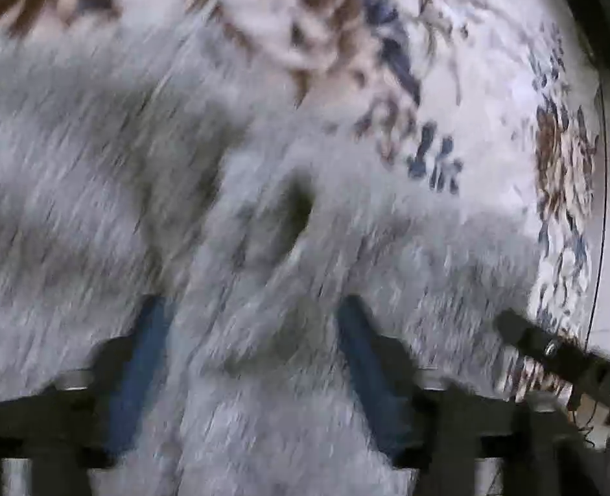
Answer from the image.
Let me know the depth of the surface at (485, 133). around 30.4 cm
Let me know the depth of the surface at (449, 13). around 27.5 cm
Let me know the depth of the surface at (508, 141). around 33.0 cm
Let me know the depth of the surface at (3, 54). around 11.7 cm
